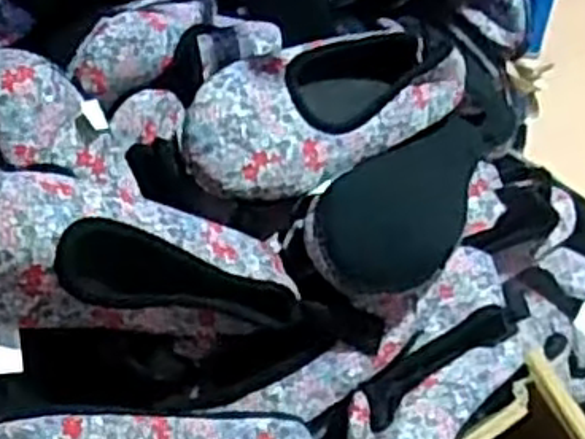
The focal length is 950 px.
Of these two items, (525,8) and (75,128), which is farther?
(525,8)

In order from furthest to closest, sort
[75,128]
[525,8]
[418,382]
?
[525,8] > [418,382] > [75,128]

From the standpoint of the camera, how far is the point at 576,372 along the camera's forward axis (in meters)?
0.87

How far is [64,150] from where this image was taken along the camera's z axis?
0.61 meters

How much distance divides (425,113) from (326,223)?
16.3 centimetres

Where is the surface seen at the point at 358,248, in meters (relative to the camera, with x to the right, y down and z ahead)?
(0.043, 0.019, 0.647)

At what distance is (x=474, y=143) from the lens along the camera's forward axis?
81.4cm

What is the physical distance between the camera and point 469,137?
2.656 ft

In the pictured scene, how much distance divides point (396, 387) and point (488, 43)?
0.41m

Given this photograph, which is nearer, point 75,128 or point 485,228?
point 75,128

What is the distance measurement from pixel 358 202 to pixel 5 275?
258 millimetres

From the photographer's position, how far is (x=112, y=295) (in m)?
0.58

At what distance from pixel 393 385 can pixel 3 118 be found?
1.057ft

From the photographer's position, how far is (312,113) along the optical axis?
68.5 cm

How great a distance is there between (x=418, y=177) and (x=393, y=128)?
43 mm

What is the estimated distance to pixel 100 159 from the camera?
2.058ft

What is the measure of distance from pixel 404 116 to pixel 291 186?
12.0 cm

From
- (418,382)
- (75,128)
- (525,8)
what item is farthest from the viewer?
(525,8)

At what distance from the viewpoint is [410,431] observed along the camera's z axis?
0.65 meters

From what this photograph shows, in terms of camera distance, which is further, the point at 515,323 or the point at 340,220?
the point at 515,323

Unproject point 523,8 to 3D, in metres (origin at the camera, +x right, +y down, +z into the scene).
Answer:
(0.217, -0.200, 0.925)

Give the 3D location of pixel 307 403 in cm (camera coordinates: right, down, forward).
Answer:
(0.9, 12.3, 65.2)

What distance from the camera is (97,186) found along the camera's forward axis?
0.60m
